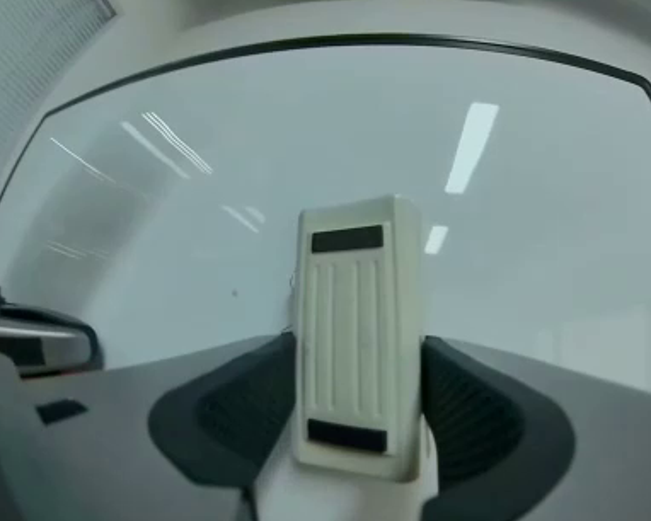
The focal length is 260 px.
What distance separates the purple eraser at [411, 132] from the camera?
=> not in view
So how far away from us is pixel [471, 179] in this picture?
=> 15.0 centimetres
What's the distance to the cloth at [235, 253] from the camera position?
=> not visible
